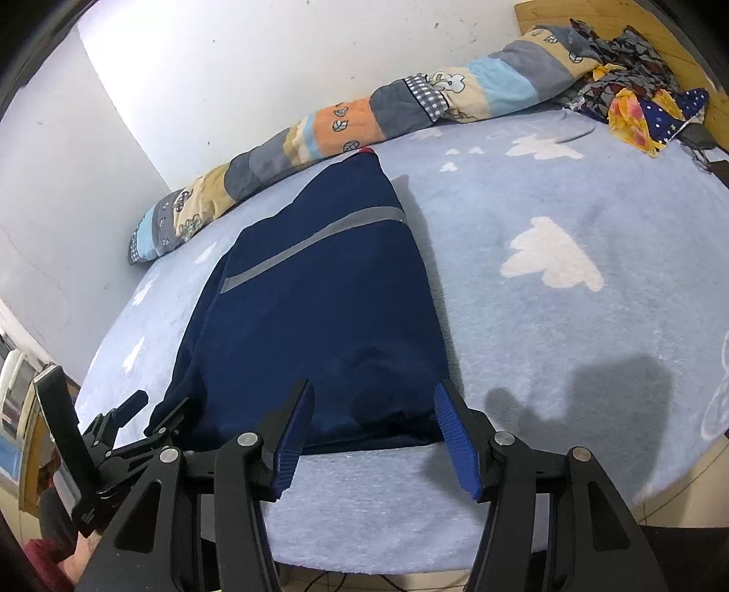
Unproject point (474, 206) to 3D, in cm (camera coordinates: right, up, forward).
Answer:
(11.8, 11.7, 28.4)

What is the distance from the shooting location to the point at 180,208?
751 millimetres

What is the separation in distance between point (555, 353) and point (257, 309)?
237 millimetres

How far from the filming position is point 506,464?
0.206 feet

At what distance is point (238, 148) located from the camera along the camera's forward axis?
3.409 feet

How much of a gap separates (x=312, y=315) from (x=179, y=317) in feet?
1.16

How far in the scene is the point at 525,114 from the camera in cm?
45.6

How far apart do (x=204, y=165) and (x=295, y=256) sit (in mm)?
1270

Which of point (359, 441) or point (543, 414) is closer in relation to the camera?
point (543, 414)

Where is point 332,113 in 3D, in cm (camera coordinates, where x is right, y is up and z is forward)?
(-9.1, 51.5, 59.8)

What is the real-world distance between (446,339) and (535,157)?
32.4cm

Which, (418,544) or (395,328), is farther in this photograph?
(395,328)

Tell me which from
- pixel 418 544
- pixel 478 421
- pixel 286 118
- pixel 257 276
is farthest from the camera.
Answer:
pixel 286 118

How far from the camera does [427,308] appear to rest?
7.45 inches

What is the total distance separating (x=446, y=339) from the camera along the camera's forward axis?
0.640ft

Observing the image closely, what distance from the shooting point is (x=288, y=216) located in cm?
31.1

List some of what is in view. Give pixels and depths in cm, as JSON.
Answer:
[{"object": "garment", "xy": [318, 310], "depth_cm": 20.9}]

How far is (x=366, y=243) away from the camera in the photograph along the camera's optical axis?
8.97 inches
